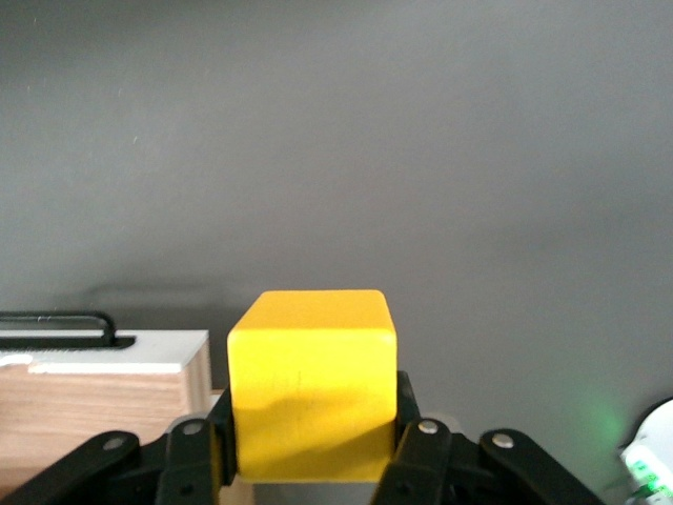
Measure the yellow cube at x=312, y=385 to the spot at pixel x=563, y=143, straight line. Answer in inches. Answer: 20.3 inches.
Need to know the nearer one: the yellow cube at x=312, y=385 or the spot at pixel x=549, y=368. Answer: The yellow cube at x=312, y=385.
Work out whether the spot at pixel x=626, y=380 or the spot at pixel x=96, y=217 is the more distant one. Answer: The spot at pixel x=626, y=380.
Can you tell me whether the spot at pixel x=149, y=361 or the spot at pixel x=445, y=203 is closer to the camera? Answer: The spot at pixel x=149, y=361.
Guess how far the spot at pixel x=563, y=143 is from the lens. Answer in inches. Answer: 20.0 inches.
